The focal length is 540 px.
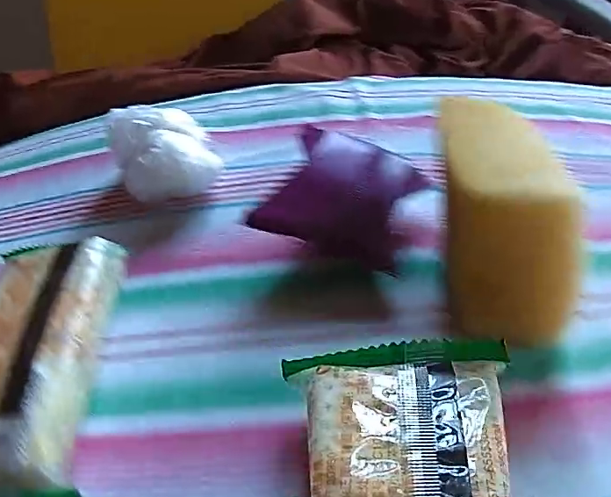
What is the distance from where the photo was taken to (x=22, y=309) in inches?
6.46

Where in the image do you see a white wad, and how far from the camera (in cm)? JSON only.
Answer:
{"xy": [162, 154], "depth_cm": 22.2}

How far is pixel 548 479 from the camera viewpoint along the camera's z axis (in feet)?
0.396

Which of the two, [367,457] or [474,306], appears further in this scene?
[474,306]

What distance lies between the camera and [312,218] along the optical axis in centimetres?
18.2

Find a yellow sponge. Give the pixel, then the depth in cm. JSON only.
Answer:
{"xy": [509, 225], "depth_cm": 13.4}

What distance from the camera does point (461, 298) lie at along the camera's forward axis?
0.525 ft

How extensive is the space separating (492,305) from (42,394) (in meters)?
0.132

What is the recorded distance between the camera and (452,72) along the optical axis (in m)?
0.480

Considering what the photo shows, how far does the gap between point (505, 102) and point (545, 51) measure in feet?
0.776

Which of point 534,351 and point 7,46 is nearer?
point 534,351

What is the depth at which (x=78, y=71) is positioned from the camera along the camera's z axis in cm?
37.0

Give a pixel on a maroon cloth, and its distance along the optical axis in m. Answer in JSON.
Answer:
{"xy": [325, 40], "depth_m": 0.449}

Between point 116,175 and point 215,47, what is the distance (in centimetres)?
27.5

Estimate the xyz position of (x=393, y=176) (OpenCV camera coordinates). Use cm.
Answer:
(2.9, -2.5, 18.5)

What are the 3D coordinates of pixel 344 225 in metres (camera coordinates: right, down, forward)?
(0.013, -0.008, 0.181)

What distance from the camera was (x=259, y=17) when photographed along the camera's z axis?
1.565 feet

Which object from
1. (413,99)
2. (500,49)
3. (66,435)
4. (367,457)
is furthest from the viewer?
(500,49)

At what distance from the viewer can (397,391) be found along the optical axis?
4.85 inches

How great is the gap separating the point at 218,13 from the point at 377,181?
0.703 metres
